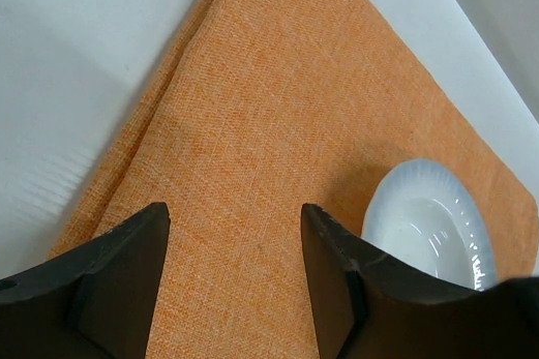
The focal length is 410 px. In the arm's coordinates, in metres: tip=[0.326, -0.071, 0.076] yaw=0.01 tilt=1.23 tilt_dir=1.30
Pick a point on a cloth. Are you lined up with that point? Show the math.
Cloth: at (287, 97)
Where the gripper would land if it went straight down: (162, 226)
Gap right in the image ≈ 0.079 m
Gap up in the image ≈ 0.087 m
Image right, in the arm's axes = (cos(yaw), sin(yaw)) = (cos(0.01), sin(0.01)) = (1.000, 0.010)
Image up, in the arm's axes = (-sin(yaw), cos(yaw)) = (-0.010, 1.000)
Move = gap right · image right + gap up · image up = 0.079 · (1.000, 0.010) + 0.087 · (-0.010, 1.000) = (0.078, 0.088) m
Target = tip + move = (0.326, -0.071) + (0.078, 0.088) = (0.404, 0.017) m
Length of the move = √(0.078² + 0.088²) = 0.118 m
Lined up (within 0.02 m)? 0.118 ≥ 0.02, so no
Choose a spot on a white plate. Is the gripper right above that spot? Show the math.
White plate: at (424, 219)
Where the gripper would land if it went straight down: (162, 226)
Gap right in the image ≈ 0.208 m
Gap up in the image ≈ 0.015 m
Image right, in the arm's axes = (cos(yaw), sin(yaw)) = (cos(0.01), sin(0.01)) = (1.000, 0.010)
Image up, in the arm's axes = (-sin(yaw), cos(yaw)) = (-0.010, 1.000)
Move = gap right · image right + gap up · image up = 0.208 · (1.000, 0.010) + 0.015 · (-0.010, 1.000) = (0.208, 0.017) m
Target = tip + move = (0.326, -0.071) + (0.208, 0.017) = (0.534, -0.054) m
Length of the move = √(0.208² + 0.017²) = 0.209 m
Lined up (within 0.02 m)? 0.209 ≥ 0.02, so no
